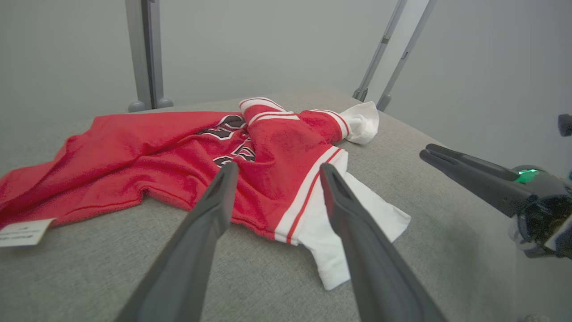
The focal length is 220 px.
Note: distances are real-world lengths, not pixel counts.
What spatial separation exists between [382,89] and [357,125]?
1006 mm

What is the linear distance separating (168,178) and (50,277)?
10.1cm

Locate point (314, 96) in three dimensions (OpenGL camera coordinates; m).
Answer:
(0.069, 0.138, -0.519)

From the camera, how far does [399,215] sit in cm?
24.4

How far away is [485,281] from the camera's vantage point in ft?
0.689

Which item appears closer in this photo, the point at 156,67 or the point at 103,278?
the point at 103,278

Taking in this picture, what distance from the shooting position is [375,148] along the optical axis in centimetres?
36.4

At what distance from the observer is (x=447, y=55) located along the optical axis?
3.146 feet

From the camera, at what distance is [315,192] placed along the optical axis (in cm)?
22.0

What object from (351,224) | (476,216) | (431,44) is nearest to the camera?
(351,224)

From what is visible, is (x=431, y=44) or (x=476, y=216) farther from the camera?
(x=431, y=44)

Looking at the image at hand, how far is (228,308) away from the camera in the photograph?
0.455 ft

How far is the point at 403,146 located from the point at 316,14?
0.598 m

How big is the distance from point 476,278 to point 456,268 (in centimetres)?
2.2

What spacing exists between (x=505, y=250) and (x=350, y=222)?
31.7cm

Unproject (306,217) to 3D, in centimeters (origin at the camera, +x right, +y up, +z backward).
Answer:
(1.9, -5.5, -19.4)

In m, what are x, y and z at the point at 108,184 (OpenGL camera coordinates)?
(-0.148, -0.024, -0.180)

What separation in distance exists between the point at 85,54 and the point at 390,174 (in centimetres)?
61.5

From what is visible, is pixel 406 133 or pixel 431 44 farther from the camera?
pixel 431 44

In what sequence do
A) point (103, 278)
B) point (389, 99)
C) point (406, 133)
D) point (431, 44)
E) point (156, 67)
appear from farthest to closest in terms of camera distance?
point (389, 99) > point (431, 44) > point (156, 67) > point (406, 133) > point (103, 278)

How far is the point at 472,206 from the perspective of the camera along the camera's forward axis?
12.25 inches

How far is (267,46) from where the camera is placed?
70.3 centimetres

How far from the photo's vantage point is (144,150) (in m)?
0.213
